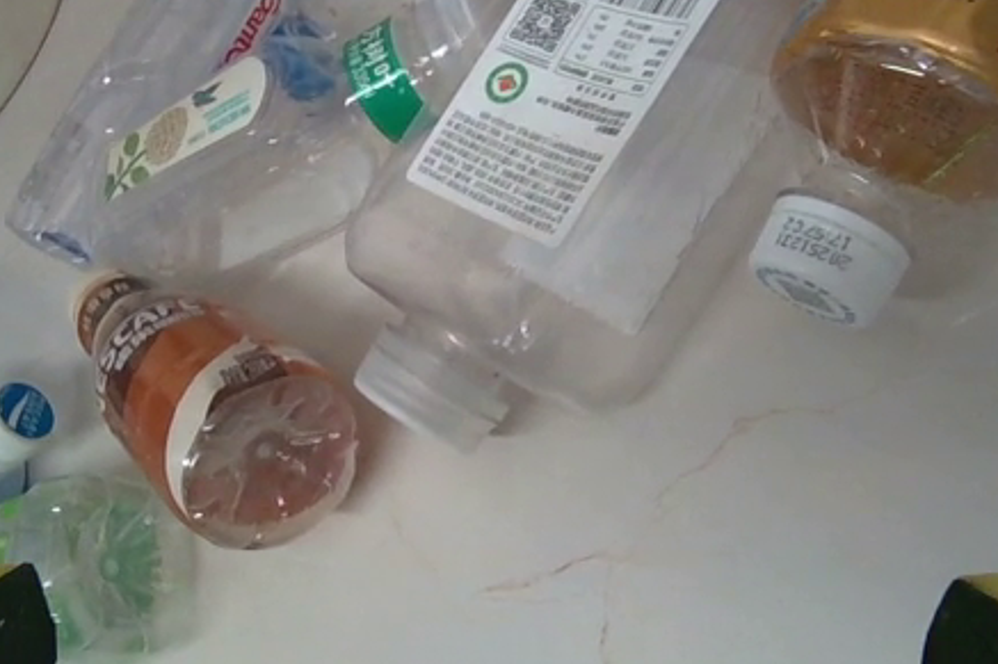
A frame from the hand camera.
Operator: In the camera image, the brown bottle at (238, 430) is present on which side of the white-labelled bottle at (553, 236): right or left?
Robot: left
Operator: If the picture were gradually cropped from its right side, which of the white-labelled bottle at (553, 236) or the brown bottle at (238, 430) would survive longer?
Robot: the brown bottle
